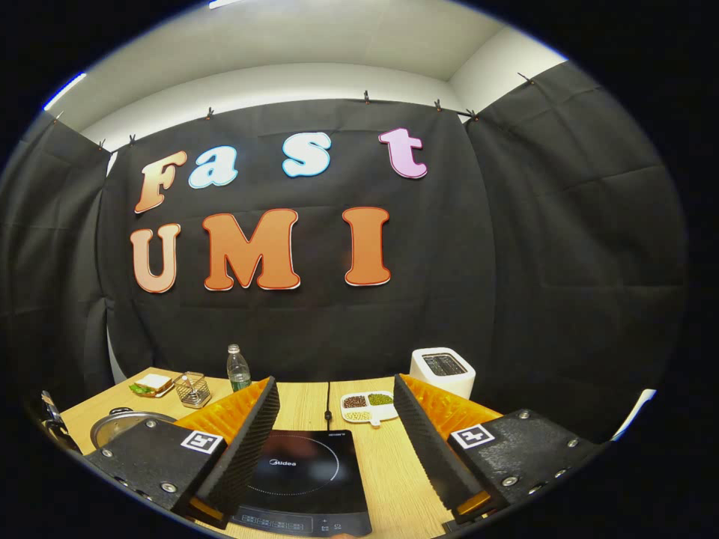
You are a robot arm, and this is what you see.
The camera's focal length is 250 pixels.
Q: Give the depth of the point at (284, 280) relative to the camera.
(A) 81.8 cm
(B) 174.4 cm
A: A
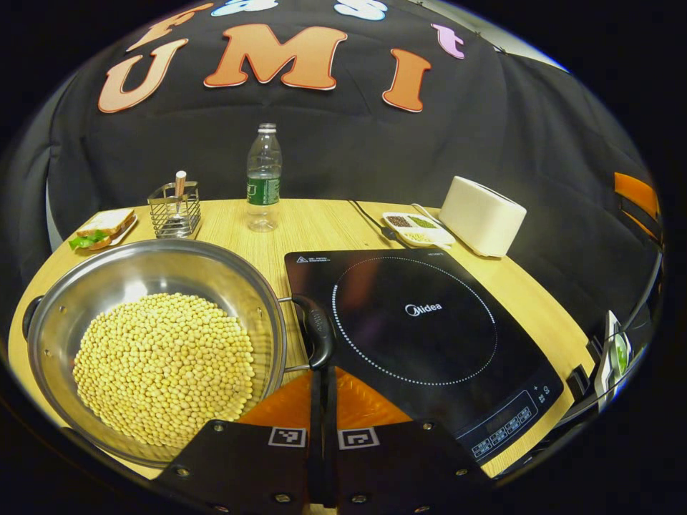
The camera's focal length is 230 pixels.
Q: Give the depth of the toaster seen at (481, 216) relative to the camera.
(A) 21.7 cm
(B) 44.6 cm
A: B
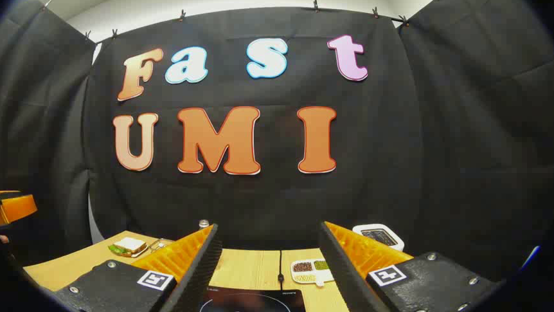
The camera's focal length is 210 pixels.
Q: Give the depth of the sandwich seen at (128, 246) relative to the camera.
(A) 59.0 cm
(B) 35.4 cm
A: A
